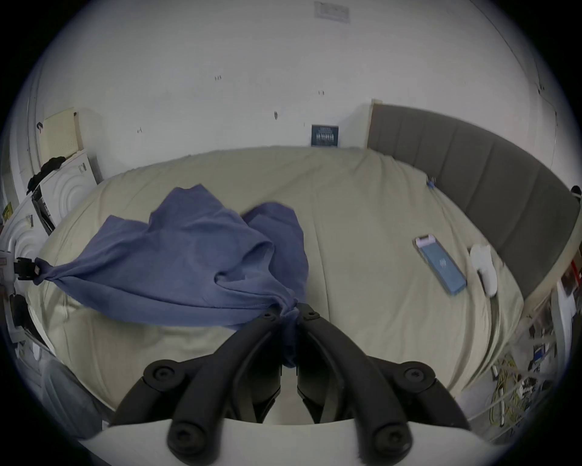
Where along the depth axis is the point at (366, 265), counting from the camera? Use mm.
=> I'd say 264 millimeters.
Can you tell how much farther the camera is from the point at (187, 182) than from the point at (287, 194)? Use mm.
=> About 90 millimeters further away.
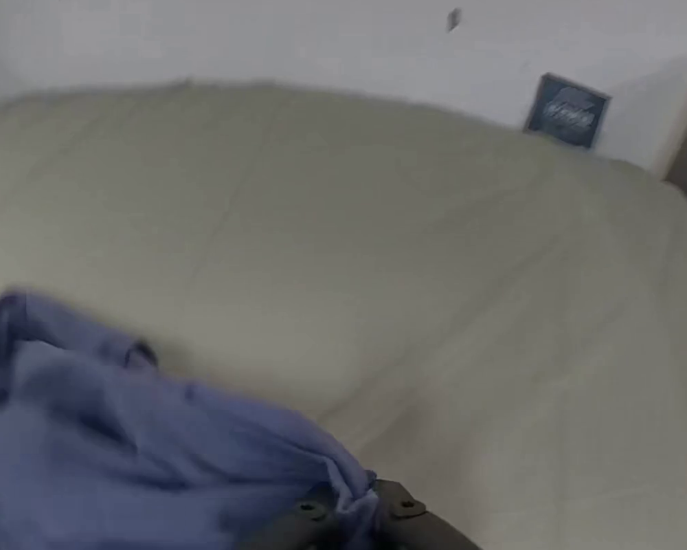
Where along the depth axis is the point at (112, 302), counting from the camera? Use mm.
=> I'd say 281 millimeters.
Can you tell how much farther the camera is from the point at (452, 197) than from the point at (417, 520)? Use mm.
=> About 361 millimeters further away.
